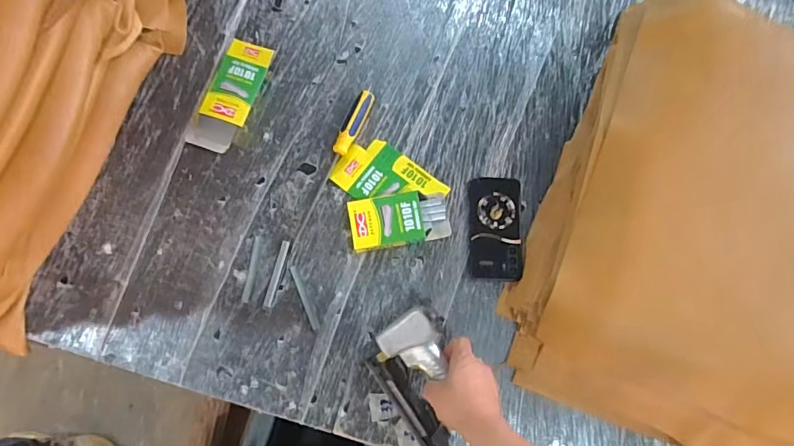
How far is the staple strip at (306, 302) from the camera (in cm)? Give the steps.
Opposite edges: (292, 265), (318, 331)
Real size: about 10.8 cm
Size in the image = sqrt((318 - 292)^2 + (331 - 265)^2) = 71 px
Focal length: about 470 px
Depth = focal length * real size / size in the image = 470 * 10.8 / 71 = 71.5 cm
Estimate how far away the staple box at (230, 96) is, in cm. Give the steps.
Opposite edges: (256, 45), (204, 149)
Real size: about 18.6 cm
Size in the image = sqrt((256 - 204)^2 + (149 - 45)^2) = 116 px
Depth = focal length * real size / size in the image = 470 * 18.6 / 116 = 75.4 cm
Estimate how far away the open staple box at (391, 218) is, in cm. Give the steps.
Opposite edges: (349, 227), (447, 212)
Real size: about 15.1 cm
Size in the image = sqrt((447 - 349)^2 + (227 - 212)^2) = 99 px
Depth = focal length * real size / size in the image = 470 * 15.1 / 99 = 71.7 cm
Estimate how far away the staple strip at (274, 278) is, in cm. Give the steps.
Opposite edges: (287, 240), (266, 309)
Real size: about 11.0 cm
Size in the image = sqrt((287 - 266)^2 + (309 - 240)^2) = 72 px
Depth = focal length * real size / size in the image = 470 * 11.0 / 72 = 71.8 cm
